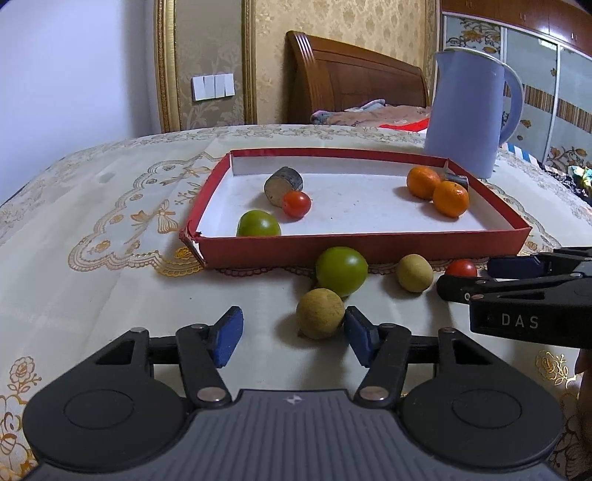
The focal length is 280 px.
(1) Which one is closer up, the tan round fruit at [321, 309] or the blue kettle at [465, 132]?
Solution: the tan round fruit
(2) Between the small red tomato at [296, 202] and the wooden headboard at [337, 76], what's closest to the camera?
Solution: the small red tomato
(3) Estimate the tan round fruit at [321, 309]'s real width, not how big it looks in the image.
Solution: 25 millimetres
